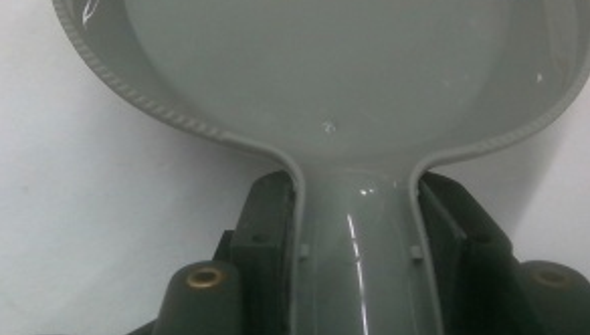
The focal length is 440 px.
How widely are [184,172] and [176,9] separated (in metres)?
0.06

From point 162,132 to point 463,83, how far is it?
113mm

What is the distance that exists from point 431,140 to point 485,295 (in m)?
0.07

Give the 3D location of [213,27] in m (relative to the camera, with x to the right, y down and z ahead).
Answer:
(-0.028, -0.049, 0.155)

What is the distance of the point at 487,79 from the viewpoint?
150 millimetres

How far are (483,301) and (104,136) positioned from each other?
0.15 m

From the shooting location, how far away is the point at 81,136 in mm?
173

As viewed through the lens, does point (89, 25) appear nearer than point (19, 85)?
Yes

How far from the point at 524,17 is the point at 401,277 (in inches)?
5.27

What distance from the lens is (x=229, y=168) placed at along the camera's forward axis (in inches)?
6.56

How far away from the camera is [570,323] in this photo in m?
0.06

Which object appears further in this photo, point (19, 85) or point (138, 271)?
point (19, 85)

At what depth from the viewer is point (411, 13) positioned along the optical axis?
16.8 centimetres

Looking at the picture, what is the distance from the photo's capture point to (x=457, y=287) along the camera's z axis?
72mm

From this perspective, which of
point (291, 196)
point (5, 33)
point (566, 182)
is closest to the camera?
point (291, 196)

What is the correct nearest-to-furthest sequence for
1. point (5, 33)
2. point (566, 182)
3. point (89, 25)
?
point (89, 25)
point (566, 182)
point (5, 33)

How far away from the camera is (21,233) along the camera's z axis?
15.3cm

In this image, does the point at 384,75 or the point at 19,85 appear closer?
the point at 384,75

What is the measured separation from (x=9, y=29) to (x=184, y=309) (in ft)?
0.62

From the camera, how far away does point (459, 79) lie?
0.495 ft

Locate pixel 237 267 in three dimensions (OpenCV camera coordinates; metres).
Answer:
(-0.010, 0.017, 0.074)

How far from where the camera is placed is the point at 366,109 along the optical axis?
0.456ft

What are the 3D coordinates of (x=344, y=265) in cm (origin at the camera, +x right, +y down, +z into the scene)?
(1.0, 1.9, 8.5)
